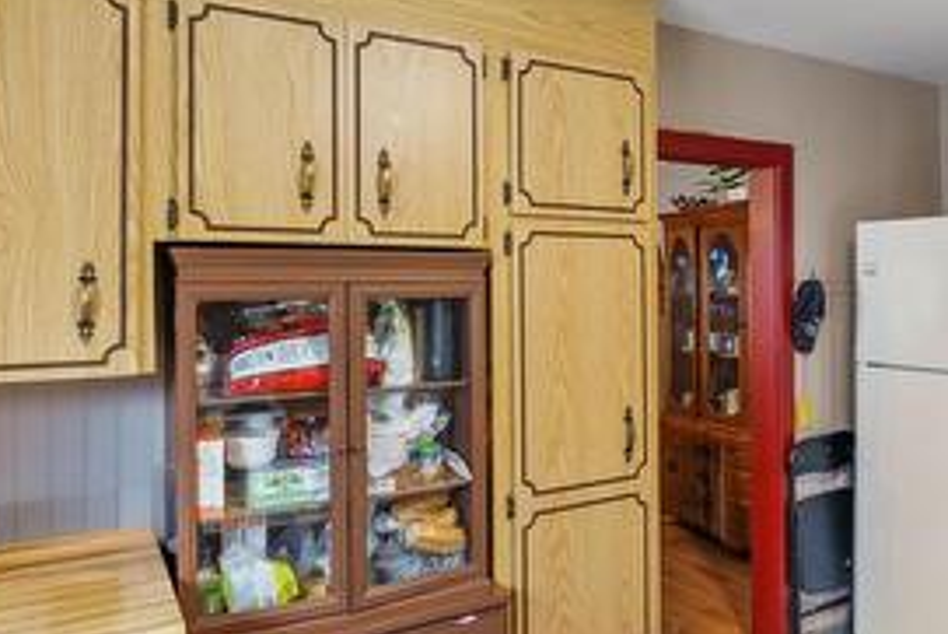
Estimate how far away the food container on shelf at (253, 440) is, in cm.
193.7
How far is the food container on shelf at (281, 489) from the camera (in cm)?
194.6
